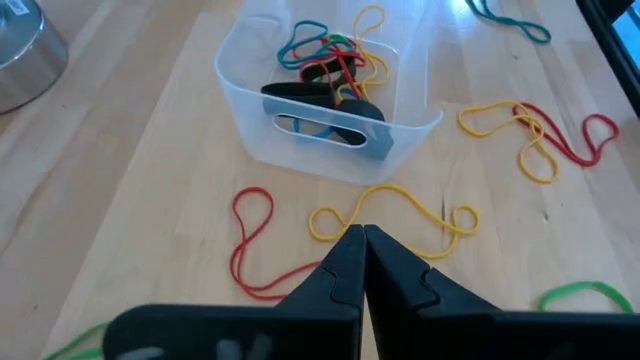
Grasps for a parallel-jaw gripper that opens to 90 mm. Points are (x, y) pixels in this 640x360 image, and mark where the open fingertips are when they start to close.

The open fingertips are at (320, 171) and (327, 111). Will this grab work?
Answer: Yes

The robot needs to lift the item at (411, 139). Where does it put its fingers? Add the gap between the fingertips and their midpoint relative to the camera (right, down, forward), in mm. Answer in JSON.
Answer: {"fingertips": [[341, 181], [353, 85]], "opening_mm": 82, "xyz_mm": [16, -36, 214]}

